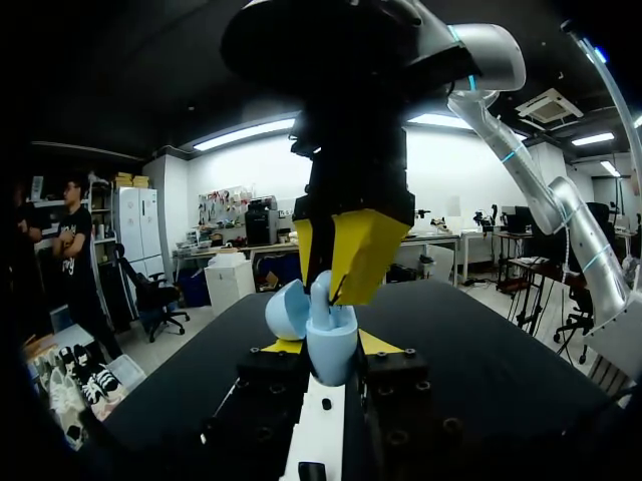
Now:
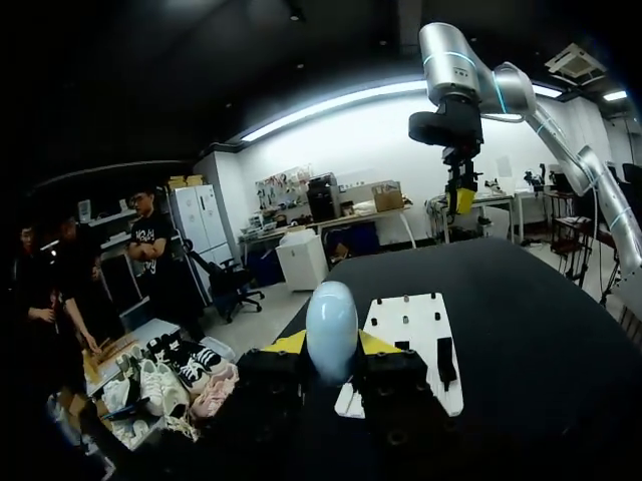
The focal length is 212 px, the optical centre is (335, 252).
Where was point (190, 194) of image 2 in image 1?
[133, 196]
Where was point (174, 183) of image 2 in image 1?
[120, 180]
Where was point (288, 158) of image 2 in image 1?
[234, 175]
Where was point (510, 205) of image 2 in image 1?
[455, 245]
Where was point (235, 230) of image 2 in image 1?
[170, 243]
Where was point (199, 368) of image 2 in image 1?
[97, 391]
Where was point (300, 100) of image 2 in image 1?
[258, 116]
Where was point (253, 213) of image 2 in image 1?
[191, 228]
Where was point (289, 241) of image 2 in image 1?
[218, 262]
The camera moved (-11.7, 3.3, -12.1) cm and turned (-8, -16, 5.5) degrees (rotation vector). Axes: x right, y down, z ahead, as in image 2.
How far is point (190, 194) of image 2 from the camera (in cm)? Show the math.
Match in image 1: (133, 196)
Lens distortion: too large to triangulate
Depth by eye ≈ 268.3 cm
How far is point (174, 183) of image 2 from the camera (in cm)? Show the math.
Match in image 1: (120, 180)
Lens distortion: too large to triangulate
Depth by eye ≈ 247.3 cm
